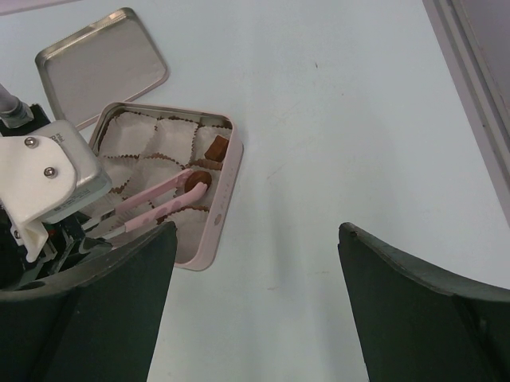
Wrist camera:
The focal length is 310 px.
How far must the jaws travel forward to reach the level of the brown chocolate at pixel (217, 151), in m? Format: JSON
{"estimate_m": 0.200}
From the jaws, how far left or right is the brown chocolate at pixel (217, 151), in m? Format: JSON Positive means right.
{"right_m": -0.050}
